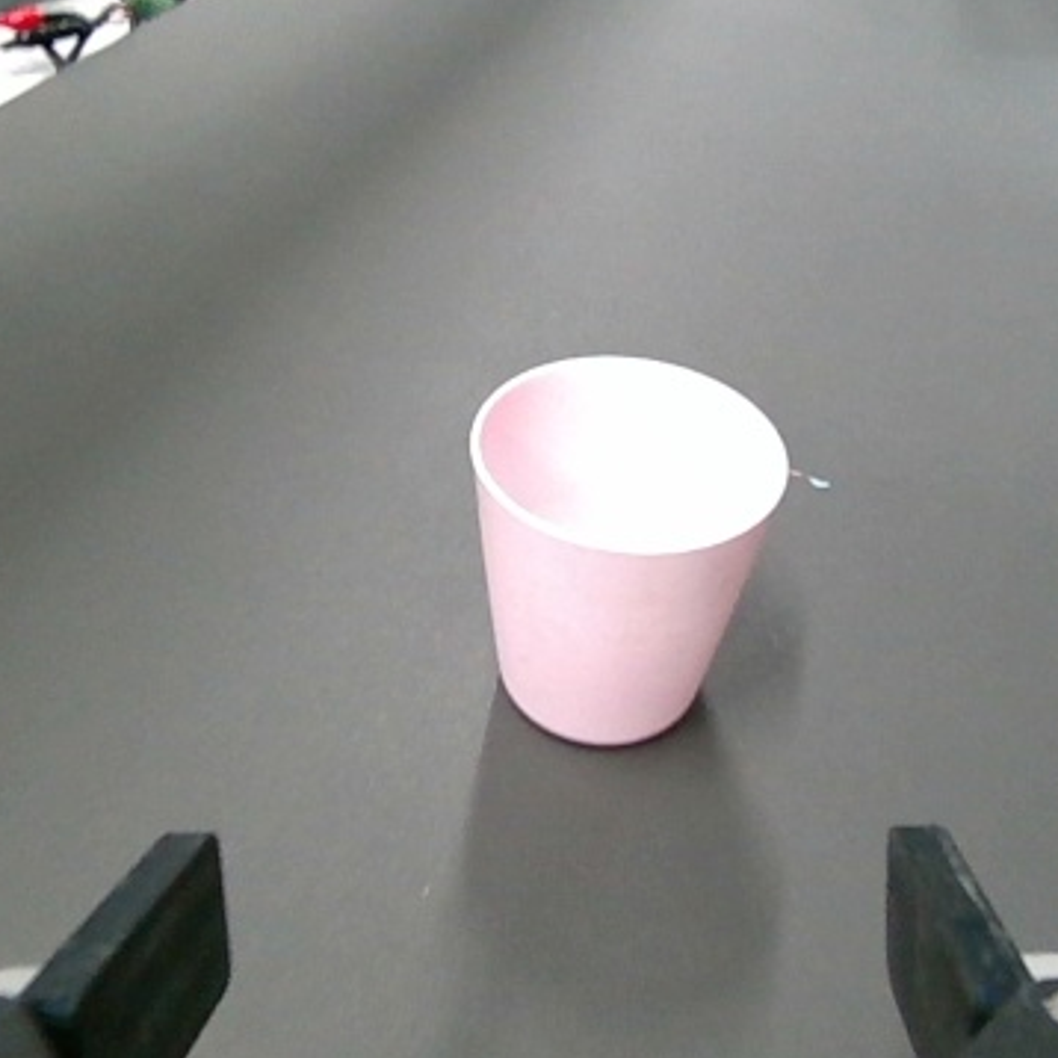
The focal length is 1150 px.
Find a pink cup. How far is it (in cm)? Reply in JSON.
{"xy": [633, 477], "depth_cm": 31.5}
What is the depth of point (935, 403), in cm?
45.3
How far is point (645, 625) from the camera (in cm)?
26.6
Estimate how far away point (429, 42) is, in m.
0.705
